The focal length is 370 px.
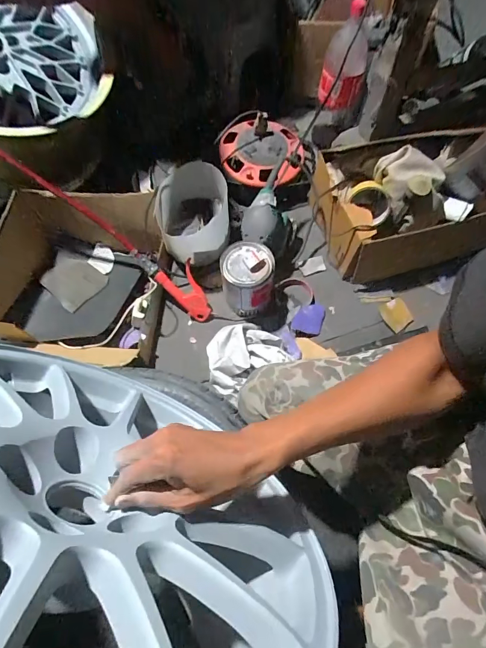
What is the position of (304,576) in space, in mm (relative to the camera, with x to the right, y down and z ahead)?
(59, 243, 336)

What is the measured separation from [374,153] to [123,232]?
1.802 feet

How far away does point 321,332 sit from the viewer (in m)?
0.809

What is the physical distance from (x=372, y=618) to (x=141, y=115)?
0.987 metres

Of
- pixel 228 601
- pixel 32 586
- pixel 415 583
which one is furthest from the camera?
pixel 415 583

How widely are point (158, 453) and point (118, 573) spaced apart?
96 millimetres

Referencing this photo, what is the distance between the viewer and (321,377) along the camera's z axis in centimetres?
50.2

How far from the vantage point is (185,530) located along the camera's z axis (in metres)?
0.335

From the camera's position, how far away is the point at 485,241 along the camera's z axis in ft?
2.749

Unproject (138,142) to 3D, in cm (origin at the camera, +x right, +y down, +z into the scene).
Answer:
(-25.0, -43.2, 94.5)

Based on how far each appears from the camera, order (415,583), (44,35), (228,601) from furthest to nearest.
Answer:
(44,35), (415,583), (228,601)

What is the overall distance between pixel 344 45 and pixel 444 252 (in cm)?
48.5

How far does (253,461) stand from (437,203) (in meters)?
0.668

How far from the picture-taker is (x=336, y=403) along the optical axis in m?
0.362

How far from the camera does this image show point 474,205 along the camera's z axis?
0.769 m

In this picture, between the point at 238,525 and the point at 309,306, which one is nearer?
the point at 238,525

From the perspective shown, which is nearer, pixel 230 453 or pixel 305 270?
pixel 230 453

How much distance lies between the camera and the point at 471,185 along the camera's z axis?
0.752m

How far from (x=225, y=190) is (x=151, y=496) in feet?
2.132

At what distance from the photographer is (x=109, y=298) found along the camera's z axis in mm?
819

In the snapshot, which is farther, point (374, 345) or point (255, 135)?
point (255, 135)

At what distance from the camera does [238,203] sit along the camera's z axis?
0.910 m

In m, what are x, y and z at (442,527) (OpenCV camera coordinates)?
(0.224, 0.229, 0.395)
